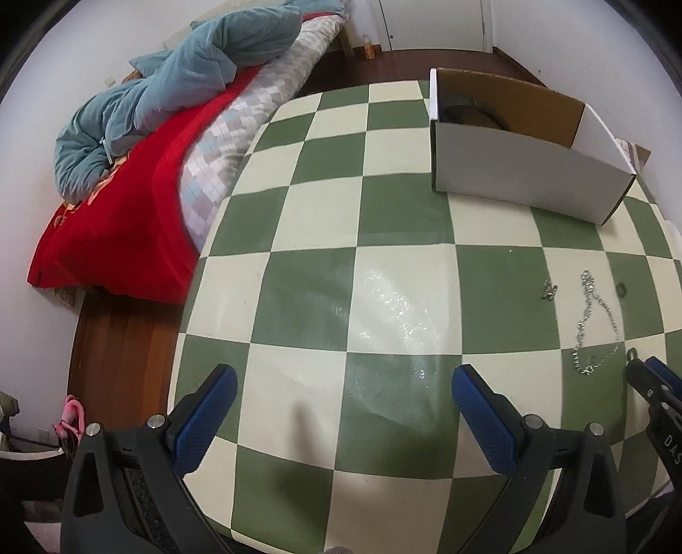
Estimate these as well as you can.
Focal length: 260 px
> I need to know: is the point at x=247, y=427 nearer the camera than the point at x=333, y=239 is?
Yes.
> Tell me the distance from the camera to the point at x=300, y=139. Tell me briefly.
That's 28.4 centimeters.
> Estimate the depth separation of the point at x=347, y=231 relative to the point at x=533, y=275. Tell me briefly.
5.3 centimeters behind.
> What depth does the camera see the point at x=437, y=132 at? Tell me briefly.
14.8 centimeters.
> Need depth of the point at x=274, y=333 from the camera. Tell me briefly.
That's 18.6 centimeters.
